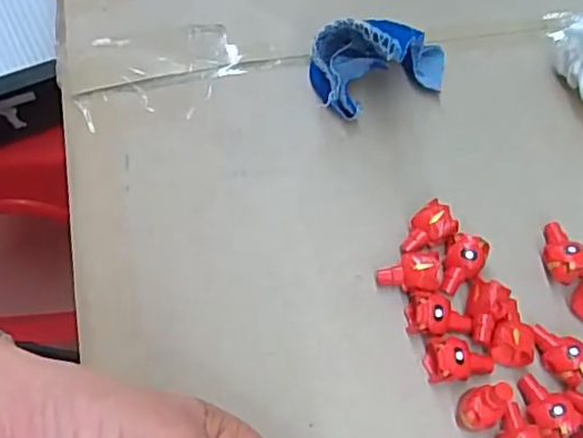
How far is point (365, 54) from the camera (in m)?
0.277
